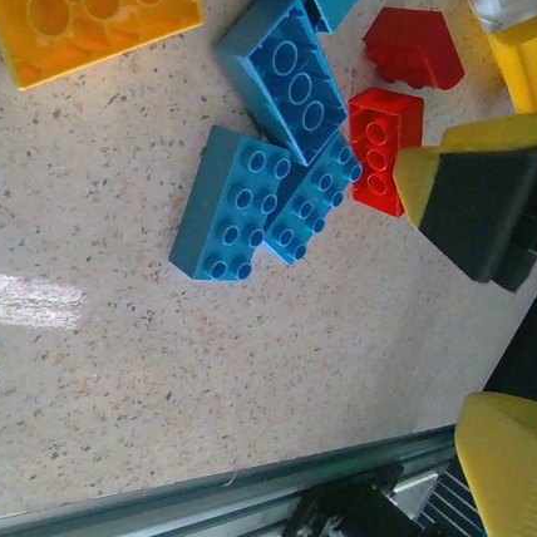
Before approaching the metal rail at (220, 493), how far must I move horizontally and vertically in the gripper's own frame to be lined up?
Go 0.5 cm right and 23.9 cm down.
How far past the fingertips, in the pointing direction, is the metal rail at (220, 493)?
Around 15.1 cm forward.
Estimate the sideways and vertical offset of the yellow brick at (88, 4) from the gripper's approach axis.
It's 3.6 cm left and 6.9 cm up.
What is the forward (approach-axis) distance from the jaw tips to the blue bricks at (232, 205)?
Around 11.6 cm to go.
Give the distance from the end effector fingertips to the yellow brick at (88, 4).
It's 11.4 cm.
